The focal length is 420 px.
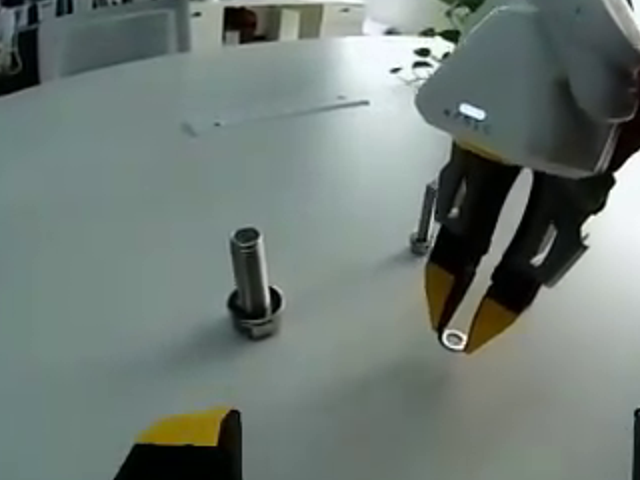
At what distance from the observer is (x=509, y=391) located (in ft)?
0.724

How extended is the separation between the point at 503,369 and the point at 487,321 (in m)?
0.051

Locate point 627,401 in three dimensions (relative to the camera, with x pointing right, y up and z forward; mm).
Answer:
(189, -107, 202)

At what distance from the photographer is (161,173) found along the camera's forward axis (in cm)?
44.1

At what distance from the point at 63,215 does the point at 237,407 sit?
0.934 ft

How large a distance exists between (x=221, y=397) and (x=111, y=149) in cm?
40.4

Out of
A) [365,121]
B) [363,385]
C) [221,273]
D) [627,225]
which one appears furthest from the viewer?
[365,121]

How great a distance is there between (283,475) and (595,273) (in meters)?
0.301

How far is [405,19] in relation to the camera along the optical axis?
3.403 metres

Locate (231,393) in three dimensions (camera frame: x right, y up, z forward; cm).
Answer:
(-5.3, -8.5, 22.5)

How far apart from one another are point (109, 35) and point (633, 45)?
3.908ft

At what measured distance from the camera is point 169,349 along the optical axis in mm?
248

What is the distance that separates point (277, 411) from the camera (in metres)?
0.216

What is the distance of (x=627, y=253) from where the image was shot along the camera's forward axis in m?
0.334

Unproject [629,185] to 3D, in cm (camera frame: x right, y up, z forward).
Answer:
(42.8, 7.8, 47.3)

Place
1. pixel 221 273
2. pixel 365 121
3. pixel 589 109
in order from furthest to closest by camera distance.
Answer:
pixel 365 121
pixel 221 273
pixel 589 109

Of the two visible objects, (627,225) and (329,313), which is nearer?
(329,313)

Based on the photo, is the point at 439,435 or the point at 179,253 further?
the point at 179,253

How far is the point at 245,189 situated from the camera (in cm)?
41.3

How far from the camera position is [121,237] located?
1.124 feet

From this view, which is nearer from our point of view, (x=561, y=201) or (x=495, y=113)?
(x=495, y=113)

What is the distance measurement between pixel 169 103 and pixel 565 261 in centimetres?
64.9

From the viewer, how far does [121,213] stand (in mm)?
372
